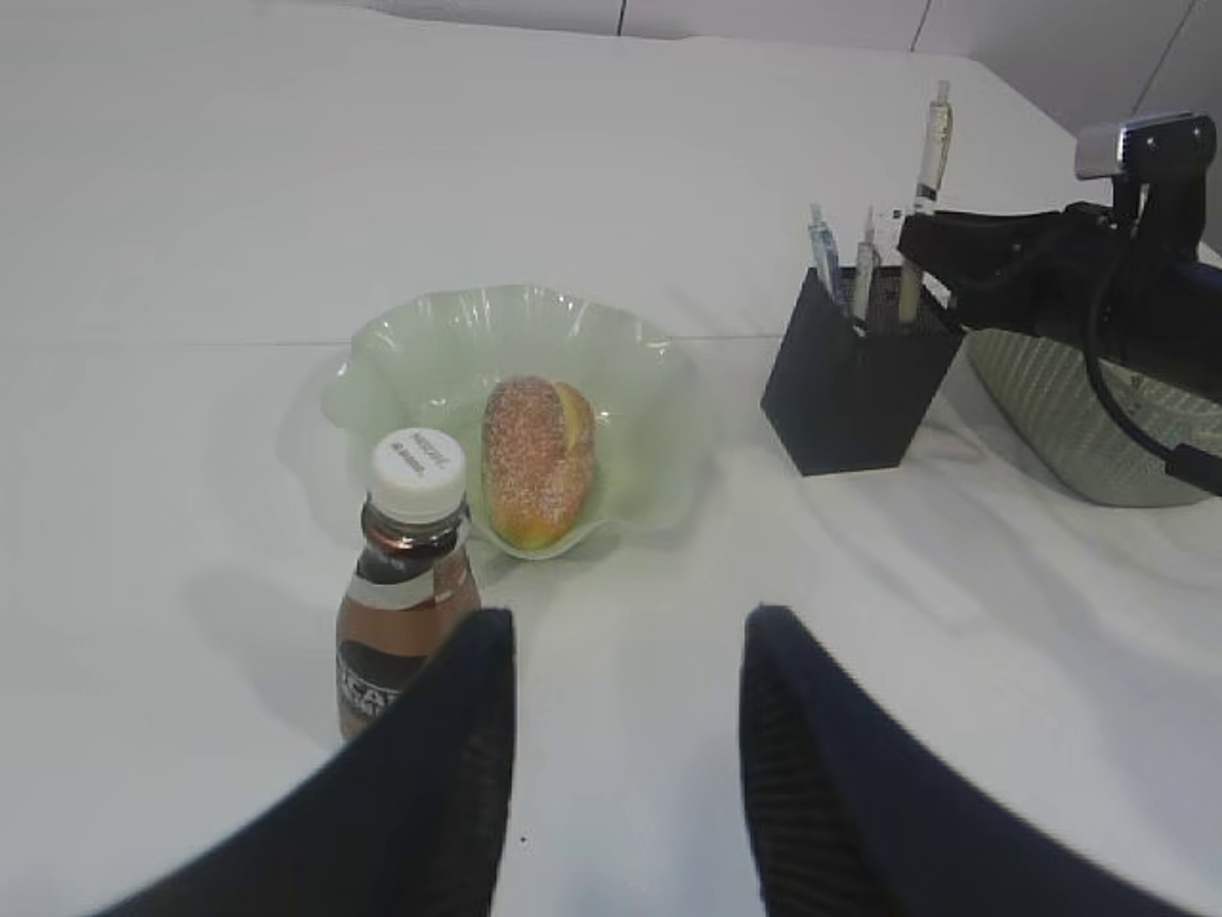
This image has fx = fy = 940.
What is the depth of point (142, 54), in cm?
88.2
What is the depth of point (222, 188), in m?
0.734
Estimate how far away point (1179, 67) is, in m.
1.370
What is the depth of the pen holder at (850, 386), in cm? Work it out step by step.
Actual span ≈ 13.4 cm
Edges: (821, 473), (898, 270)
Span in pixels = √((898 - 821)² + (473 - 270)²) = 217 px
Depth = focal length · actual span / span in pixels = 940 · 13.4 / 217 = 58.0 cm
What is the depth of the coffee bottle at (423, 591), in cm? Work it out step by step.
Actual span ≈ 4.7 cm
Edges: (354, 576), (477, 603)
Span in pixels = √((477 - 354)² + (603 - 576)²) = 126 px
Depth = focal length · actual span / span in pixels = 940 · 4.7 / 126 = 35.1 cm
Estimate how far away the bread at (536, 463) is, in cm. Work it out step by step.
Actual span ≈ 5.9 cm
Edges: (482, 463), (594, 463)
Span in pixels = 594 - 482 = 112 px
Depth = focal length · actual span / span in pixels = 940 · 5.9 / 112 = 49.5 cm
